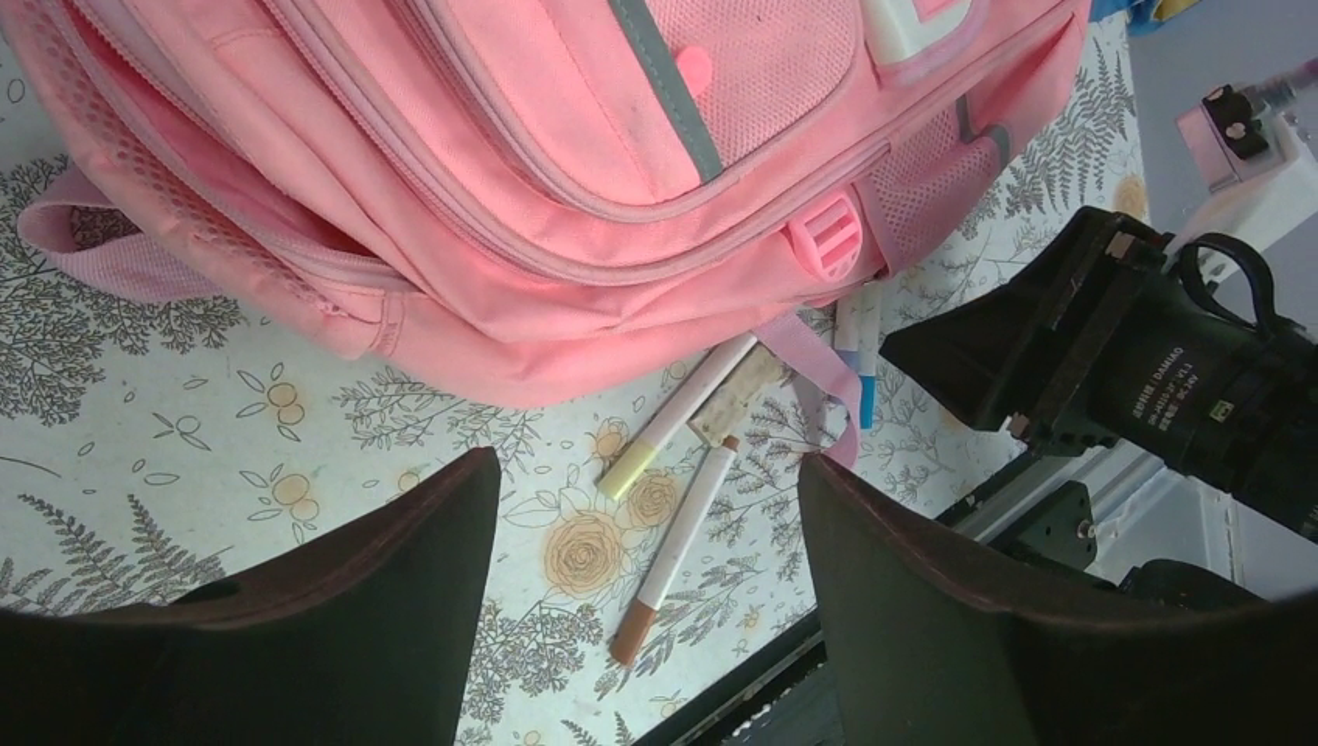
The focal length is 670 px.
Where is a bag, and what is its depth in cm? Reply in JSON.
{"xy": [524, 193], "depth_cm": 22.0}
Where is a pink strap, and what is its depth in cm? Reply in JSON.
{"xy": [125, 268], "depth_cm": 21.4}
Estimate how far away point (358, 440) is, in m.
0.263
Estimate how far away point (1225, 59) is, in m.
0.483
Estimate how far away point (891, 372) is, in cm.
39.3
